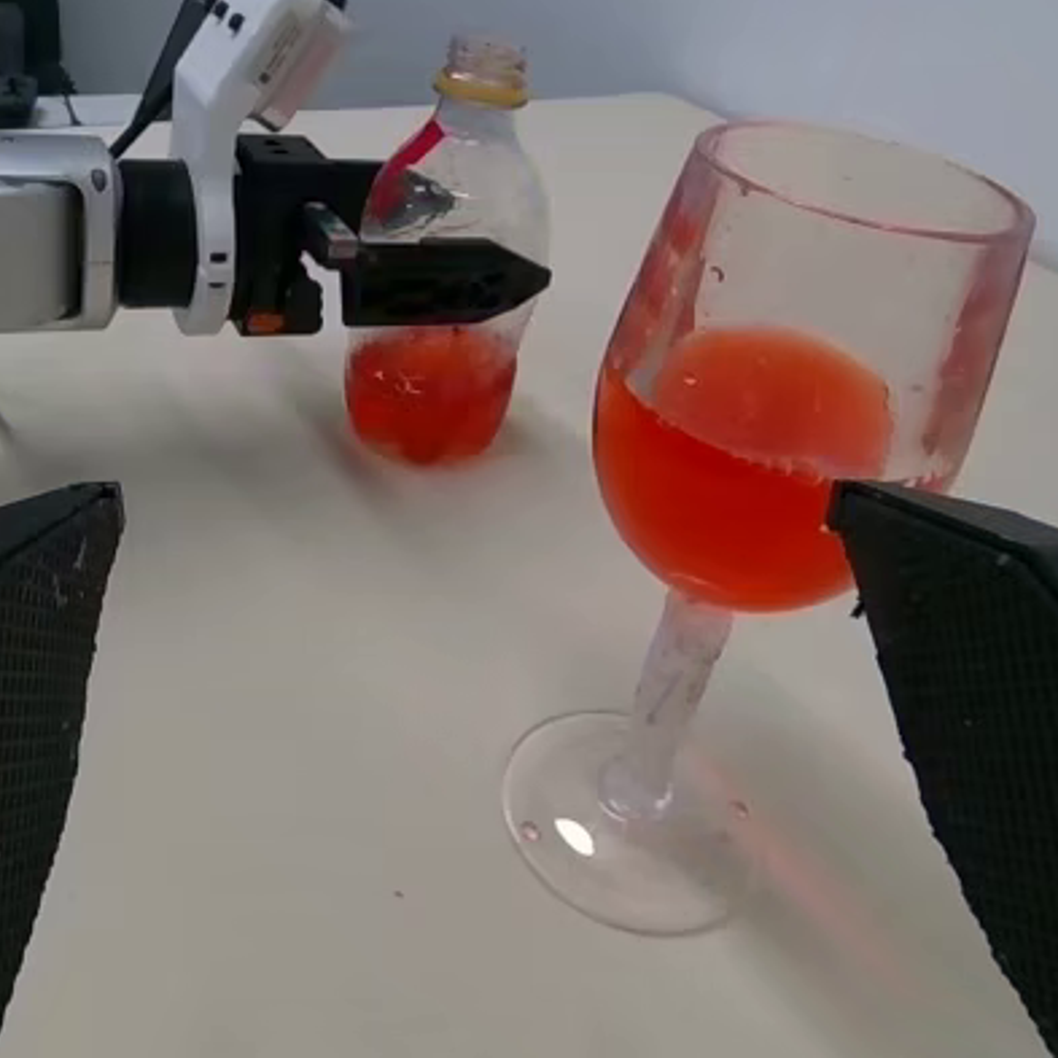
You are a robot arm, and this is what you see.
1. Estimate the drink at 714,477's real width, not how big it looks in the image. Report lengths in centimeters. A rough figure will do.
5 cm.
